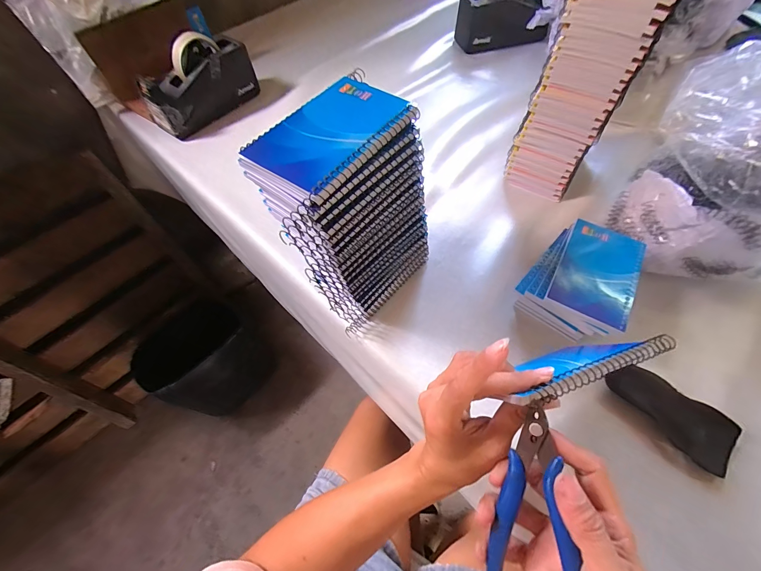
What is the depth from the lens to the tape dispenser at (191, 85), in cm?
60.9
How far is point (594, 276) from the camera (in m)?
0.37
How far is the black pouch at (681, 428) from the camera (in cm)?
34.1
